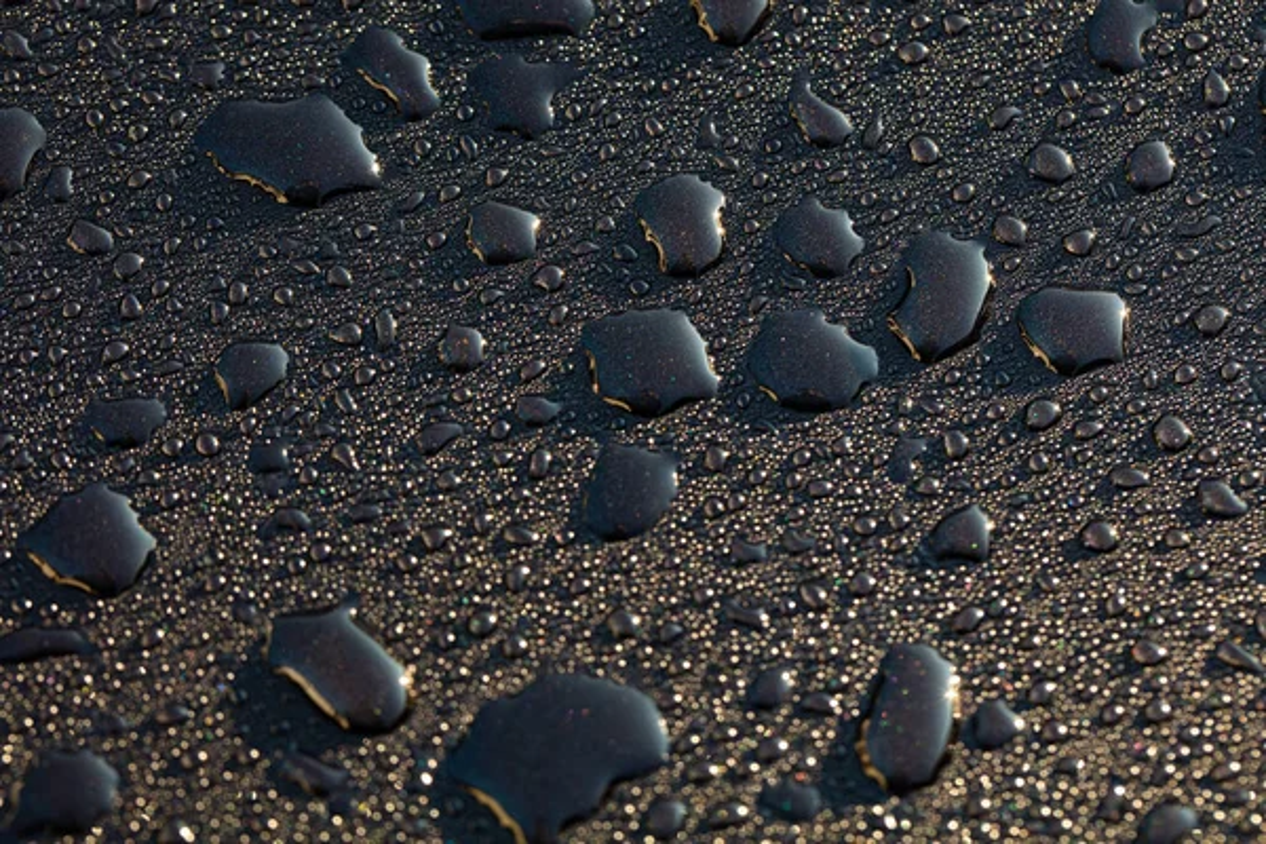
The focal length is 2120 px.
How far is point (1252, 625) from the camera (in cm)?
11.5
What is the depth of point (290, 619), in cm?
11.5
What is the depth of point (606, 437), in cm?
12.0
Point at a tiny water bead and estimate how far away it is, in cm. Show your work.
Position in the image: (290, 148)
Opposite edges: (199, 129), (378, 169)
Span in the image = √((378 - 199)² + (169 - 129)²) = 183 px
Actual span ≈ 1.1 cm
Depth = focal length × actual span / span in the image = 2120 × 1.1 / 183 = 12.7 cm
